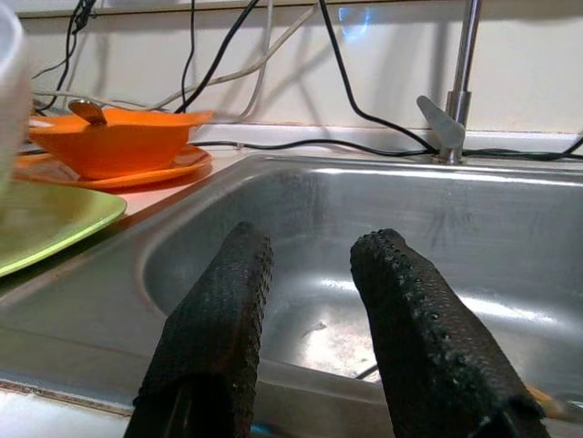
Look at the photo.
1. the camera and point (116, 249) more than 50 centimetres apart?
No.
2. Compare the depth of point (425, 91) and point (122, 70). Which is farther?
Point (122, 70).
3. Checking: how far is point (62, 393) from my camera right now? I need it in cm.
10.9 centimetres.
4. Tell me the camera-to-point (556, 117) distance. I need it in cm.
48.0 centimetres.
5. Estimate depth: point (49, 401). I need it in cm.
10.8 centimetres.
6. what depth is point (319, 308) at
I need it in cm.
45.8 centimetres.
